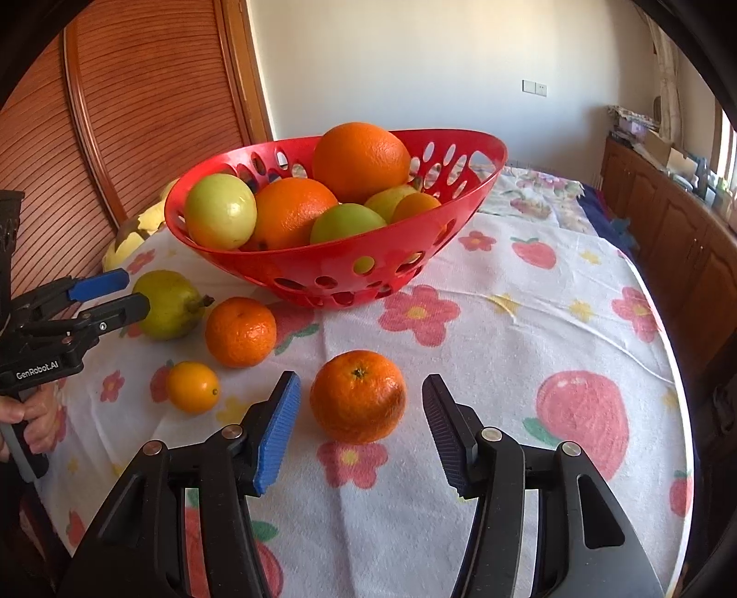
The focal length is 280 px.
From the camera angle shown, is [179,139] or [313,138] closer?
[313,138]

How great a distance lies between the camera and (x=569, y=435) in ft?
0.384

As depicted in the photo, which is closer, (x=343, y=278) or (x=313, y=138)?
(x=343, y=278)

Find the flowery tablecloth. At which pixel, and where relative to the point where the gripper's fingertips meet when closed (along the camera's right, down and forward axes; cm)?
[507,368], offset (9.0, 0.3, 2.7)

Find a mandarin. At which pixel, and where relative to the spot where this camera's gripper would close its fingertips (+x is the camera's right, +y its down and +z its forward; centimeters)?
(358,396), offset (-0.2, 0.2, -1.2)

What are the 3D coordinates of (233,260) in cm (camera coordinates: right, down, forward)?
(-5.8, -2.1, 12.0)

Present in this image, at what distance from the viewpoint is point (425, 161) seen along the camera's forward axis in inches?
9.62

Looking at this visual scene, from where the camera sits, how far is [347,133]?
0.677ft

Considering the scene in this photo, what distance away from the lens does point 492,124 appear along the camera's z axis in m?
1.462

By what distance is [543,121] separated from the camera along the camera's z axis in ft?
4.230

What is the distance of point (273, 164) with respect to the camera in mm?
263

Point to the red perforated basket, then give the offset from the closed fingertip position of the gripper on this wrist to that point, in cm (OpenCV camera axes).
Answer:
(323,272), offset (-1.8, -5.2, -0.2)

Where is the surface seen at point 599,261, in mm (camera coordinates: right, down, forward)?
(247, -46, 214)

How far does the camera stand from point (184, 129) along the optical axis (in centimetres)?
73.2

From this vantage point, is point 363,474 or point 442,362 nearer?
point 363,474

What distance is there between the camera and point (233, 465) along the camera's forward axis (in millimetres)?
64

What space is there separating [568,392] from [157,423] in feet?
0.896

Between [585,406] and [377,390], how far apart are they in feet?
0.439

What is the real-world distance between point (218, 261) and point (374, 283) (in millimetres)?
85

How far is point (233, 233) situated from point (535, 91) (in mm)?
2053
